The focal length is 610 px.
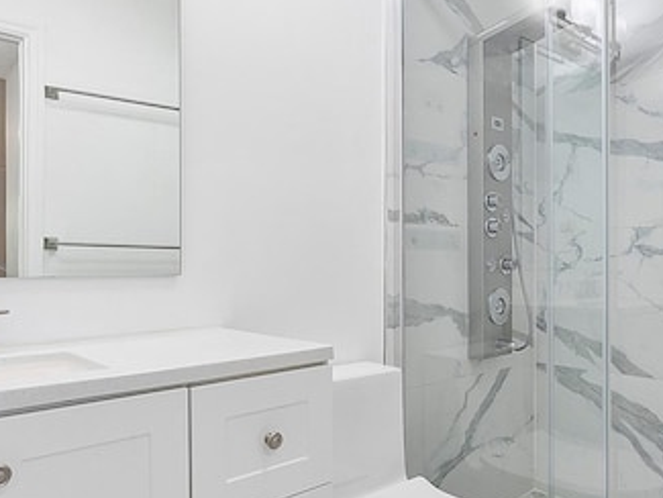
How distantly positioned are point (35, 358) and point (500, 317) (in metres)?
1.43

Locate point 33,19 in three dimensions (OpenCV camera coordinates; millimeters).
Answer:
(-638, -493, 1382)

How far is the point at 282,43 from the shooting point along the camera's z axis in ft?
5.86

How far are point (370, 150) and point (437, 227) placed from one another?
35cm

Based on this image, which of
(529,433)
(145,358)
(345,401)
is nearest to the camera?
(145,358)

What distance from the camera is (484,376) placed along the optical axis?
208cm

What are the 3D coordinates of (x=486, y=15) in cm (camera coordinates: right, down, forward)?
(53, -79, 209)

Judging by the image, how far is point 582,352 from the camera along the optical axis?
1771mm

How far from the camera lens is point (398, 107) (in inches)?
81.7

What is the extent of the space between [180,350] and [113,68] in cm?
70

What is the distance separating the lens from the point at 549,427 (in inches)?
73.4

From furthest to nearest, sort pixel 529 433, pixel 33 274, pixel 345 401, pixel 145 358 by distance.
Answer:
pixel 529 433 → pixel 345 401 → pixel 33 274 → pixel 145 358

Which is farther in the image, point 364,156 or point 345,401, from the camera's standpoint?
point 364,156

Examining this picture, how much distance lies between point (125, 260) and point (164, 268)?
0.09m

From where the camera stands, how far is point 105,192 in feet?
4.79

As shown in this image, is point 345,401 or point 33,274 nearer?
point 33,274

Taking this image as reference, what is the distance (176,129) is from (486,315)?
118cm

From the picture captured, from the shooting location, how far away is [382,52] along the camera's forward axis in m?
2.08

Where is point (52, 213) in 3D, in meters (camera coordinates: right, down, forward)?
(-0.61, -0.08, 1.38)

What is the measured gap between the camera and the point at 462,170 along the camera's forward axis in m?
2.09

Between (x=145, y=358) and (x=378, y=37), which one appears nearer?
(x=145, y=358)

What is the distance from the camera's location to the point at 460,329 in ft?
6.84

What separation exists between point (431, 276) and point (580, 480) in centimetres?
78
